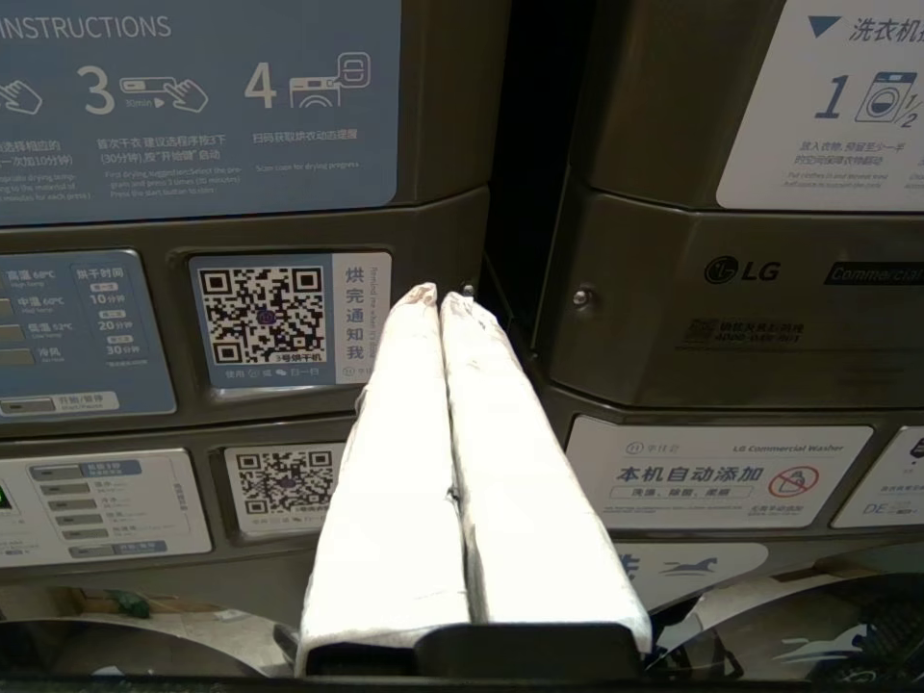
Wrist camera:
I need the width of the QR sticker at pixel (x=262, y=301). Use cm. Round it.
6 centimeters

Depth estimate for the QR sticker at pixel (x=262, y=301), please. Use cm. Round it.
32 centimeters

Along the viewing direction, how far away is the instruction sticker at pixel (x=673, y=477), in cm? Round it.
43 centimeters

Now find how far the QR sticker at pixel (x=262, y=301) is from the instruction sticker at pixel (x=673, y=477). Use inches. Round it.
12 inches

